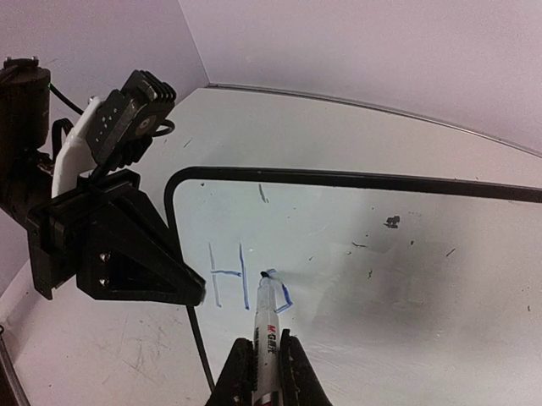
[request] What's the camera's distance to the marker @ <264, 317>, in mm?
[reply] 107 mm.
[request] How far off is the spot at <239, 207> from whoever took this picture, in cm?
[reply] 13.0 cm.
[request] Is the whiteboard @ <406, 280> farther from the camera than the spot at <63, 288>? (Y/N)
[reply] N.
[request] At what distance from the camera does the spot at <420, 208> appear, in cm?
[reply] 10.2 cm.
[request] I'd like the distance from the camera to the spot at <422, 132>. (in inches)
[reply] 16.3 in.
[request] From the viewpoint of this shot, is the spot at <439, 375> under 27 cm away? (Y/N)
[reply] Y.
